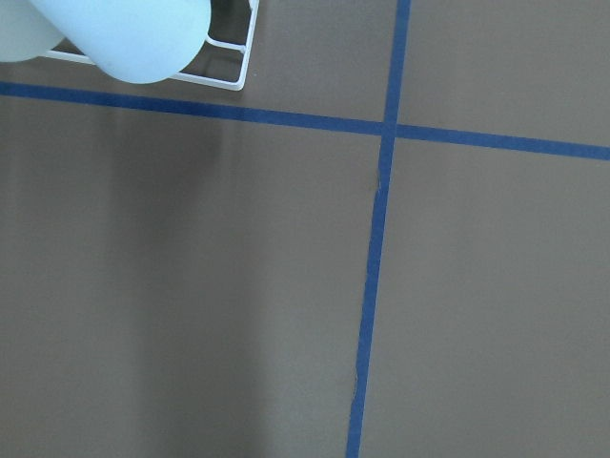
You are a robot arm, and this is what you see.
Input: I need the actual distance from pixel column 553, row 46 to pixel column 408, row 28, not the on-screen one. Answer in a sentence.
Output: Pixel column 553, row 46 and pixel column 408, row 28 are 10.9 centimetres apart.
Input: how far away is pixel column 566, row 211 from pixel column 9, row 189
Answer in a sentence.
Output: The segment joining pixel column 9, row 189 and pixel column 566, row 211 has a length of 41.4 centimetres.
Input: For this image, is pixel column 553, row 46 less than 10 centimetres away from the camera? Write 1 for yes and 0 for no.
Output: 0
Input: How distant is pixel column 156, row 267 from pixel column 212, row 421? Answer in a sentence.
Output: In the real scene, pixel column 212, row 421 and pixel column 156, row 267 are separated by 12.3 centimetres, point to point.
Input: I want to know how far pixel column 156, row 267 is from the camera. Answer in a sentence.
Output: The camera is separated from pixel column 156, row 267 by 32.7 centimetres.
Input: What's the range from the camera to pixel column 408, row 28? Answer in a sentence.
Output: The z-distance from the camera to pixel column 408, row 28 is 32.3 centimetres.
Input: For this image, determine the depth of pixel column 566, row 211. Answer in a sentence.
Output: Pixel column 566, row 211 has a depth from the camera of 32.9 centimetres.
